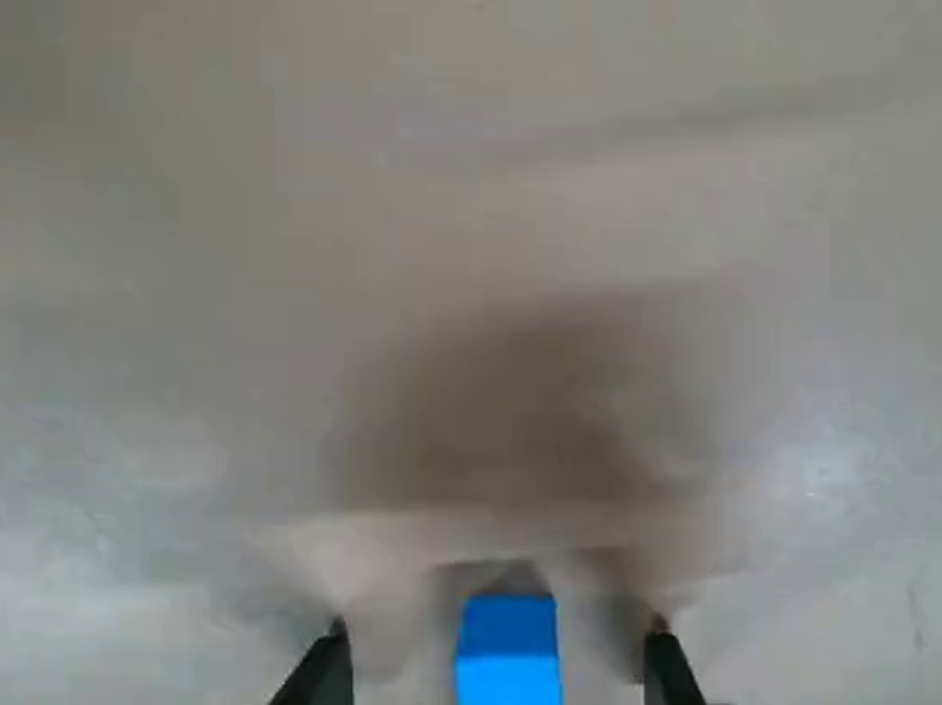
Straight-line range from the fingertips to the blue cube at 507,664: 34 millimeters.
